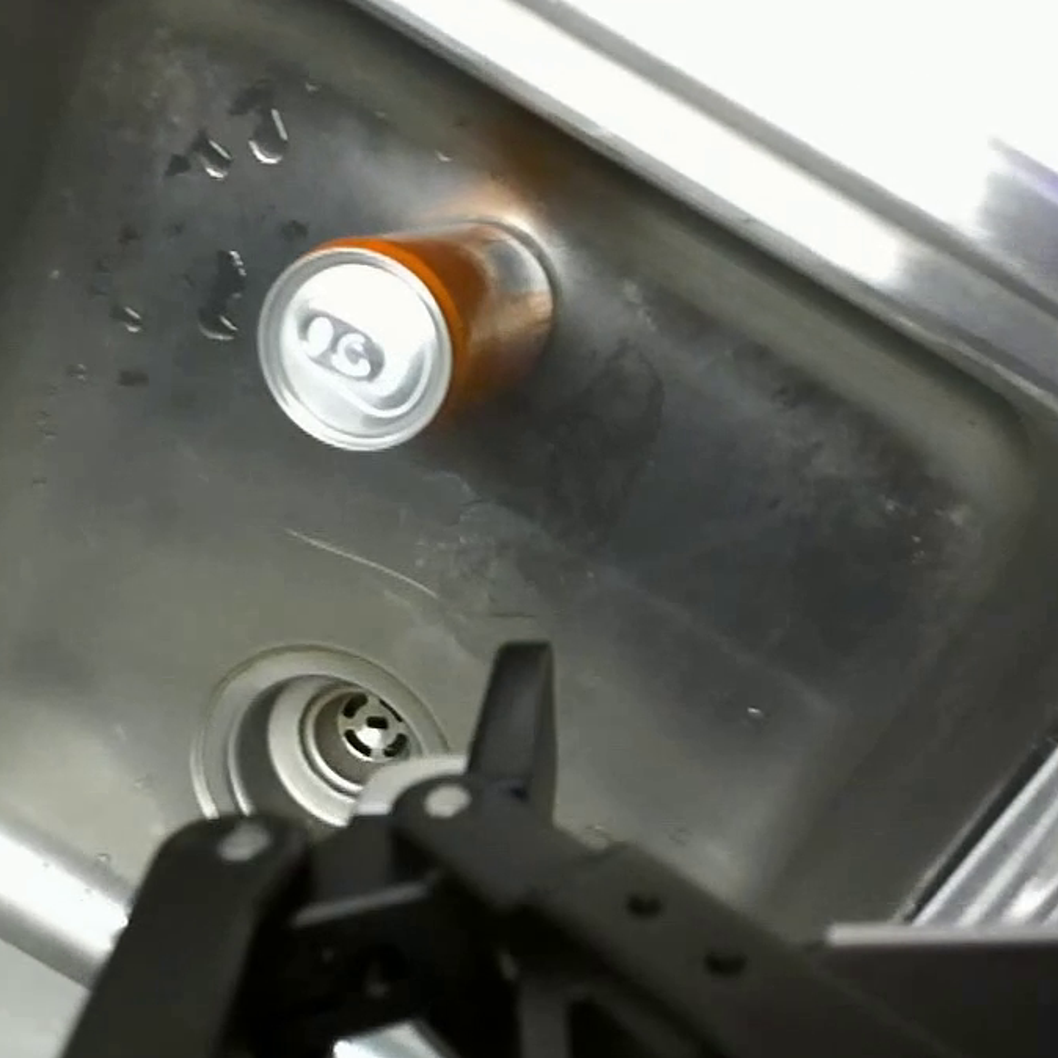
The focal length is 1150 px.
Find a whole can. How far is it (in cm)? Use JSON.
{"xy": [488, 313], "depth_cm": 32.6}
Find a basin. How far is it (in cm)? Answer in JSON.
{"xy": [732, 470], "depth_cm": 40.3}
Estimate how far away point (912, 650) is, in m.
0.395
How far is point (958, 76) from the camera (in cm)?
23.9
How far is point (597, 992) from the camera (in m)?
0.088
